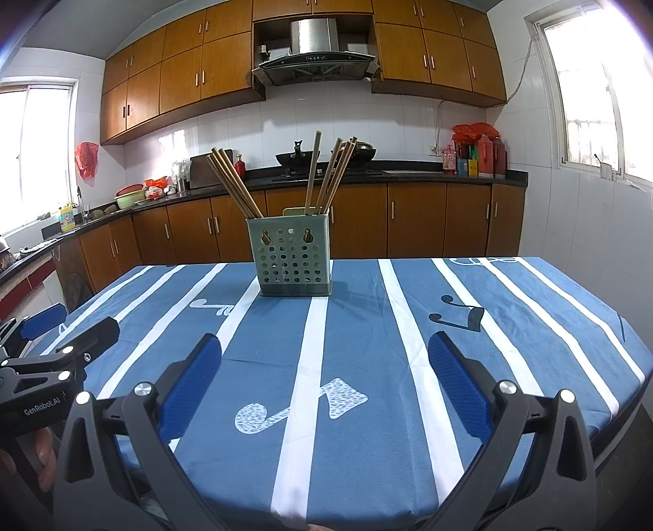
With the gripper at the image centre, which of its sides is more likely to bump the dark music note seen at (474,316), left or right?
Right
A hand reaching in from which edge of the photo is more likely to knock the dark music note, left or right?
Right
